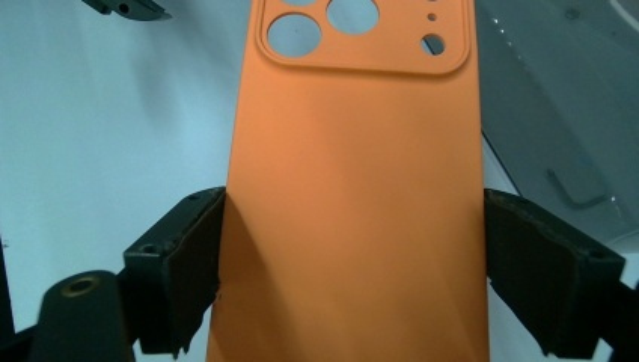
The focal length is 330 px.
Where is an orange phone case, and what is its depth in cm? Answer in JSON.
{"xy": [353, 257], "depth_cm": 8.1}
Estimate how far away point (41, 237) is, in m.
0.155
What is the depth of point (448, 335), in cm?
7.7
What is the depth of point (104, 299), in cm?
5.5
